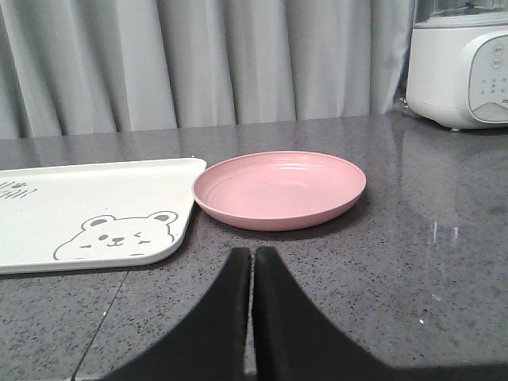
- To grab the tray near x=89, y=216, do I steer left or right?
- left
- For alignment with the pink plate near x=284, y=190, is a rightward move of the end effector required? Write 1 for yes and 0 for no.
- 1
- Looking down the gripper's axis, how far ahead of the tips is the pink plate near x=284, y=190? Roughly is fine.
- 338 mm
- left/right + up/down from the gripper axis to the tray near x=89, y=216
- left: 183 mm / down: 131 mm
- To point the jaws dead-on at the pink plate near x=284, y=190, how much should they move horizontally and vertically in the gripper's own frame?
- right: 42 mm / down: 113 mm
